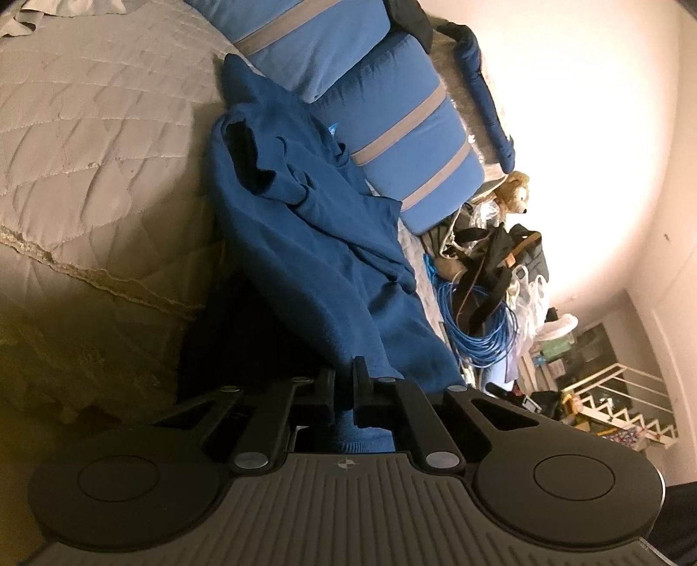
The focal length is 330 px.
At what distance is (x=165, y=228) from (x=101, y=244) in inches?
2.15

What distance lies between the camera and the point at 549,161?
1.23 m

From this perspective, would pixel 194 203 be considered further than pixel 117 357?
Yes

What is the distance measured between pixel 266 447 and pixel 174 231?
0.19m

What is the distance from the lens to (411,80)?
0.62m

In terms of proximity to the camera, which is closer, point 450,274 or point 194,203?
point 194,203

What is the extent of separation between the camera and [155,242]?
18.4cm

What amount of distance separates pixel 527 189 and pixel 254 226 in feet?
4.40

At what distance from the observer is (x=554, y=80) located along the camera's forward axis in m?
0.87

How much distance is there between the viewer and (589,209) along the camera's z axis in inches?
61.47

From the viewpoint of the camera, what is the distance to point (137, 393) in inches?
5.34

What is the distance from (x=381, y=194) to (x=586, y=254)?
2.13m

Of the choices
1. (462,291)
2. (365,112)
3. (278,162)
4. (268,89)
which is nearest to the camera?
(278,162)

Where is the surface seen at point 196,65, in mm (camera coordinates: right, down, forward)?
(-194, -294, 314)

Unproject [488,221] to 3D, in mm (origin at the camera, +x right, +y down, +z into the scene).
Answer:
(493, -243, 1033)

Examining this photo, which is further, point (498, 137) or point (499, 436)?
point (498, 137)

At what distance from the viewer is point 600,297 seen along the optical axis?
2.83 metres

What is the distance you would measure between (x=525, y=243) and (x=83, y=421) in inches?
60.46

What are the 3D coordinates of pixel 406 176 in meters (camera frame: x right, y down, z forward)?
(0.160, -0.301, 0.806)

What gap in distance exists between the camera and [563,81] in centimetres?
87.5

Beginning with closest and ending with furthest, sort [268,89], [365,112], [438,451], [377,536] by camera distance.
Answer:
1. [377,536]
2. [438,451]
3. [268,89]
4. [365,112]

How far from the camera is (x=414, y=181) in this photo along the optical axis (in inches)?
32.48

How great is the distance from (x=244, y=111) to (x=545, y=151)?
1.42m
